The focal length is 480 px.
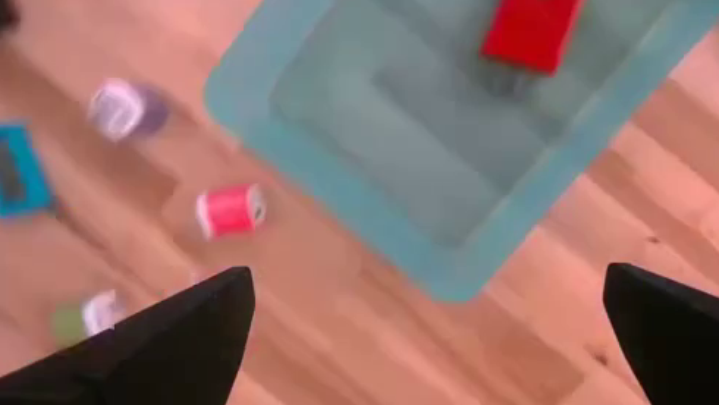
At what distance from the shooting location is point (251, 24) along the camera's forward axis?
318 mm

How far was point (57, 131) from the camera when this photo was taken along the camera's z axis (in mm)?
356

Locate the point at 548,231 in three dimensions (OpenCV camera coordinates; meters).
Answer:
(0.126, 0.019, 0.310)

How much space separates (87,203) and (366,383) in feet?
0.801

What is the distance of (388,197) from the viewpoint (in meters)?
0.324

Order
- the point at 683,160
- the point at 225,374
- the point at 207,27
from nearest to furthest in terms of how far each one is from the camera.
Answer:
the point at 225,374, the point at 683,160, the point at 207,27

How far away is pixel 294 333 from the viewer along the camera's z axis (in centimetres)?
35.4

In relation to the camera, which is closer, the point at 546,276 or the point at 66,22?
the point at 546,276

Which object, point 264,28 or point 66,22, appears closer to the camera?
point 264,28

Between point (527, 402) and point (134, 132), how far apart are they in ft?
1.084

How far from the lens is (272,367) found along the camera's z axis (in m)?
0.362

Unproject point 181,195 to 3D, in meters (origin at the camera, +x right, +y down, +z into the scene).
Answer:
(-0.126, -0.005, 0.349)

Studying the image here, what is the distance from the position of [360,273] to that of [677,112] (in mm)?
232

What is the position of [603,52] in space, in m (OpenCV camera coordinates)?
(0.152, -0.094, 0.283)

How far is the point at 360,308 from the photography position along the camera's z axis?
34.2 centimetres

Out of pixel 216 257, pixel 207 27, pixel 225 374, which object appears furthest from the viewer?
pixel 216 257

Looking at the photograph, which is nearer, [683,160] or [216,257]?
[683,160]

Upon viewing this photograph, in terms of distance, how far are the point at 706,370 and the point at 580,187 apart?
24.6 centimetres

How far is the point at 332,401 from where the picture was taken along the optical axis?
1.176 ft

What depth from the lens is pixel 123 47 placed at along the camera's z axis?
336 millimetres

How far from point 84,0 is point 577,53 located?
33.0 cm

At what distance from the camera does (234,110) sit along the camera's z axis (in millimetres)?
331

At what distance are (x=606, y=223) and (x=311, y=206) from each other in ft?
0.652
